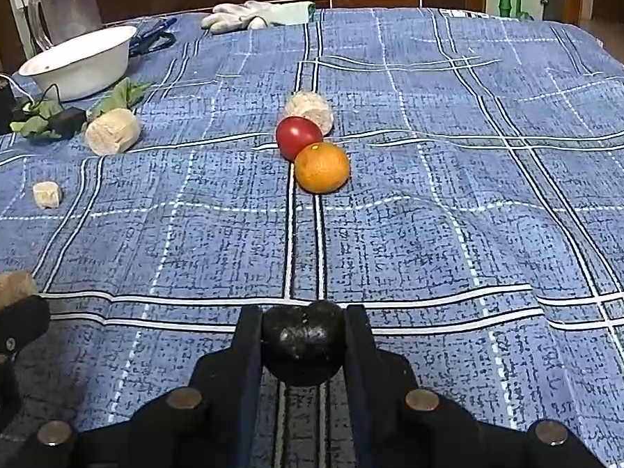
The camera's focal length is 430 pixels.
Starting at the camera, which would the arm touch after the shorter straight move, the red tomato-like fruit seen at (294,134) or the small black round fruit seen at (302,338)? the small black round fruit
If this photo were placed immediately to the left of another photo, would the white bowl seen at (81,65) be closer to the join than to this photo's outer edge? no
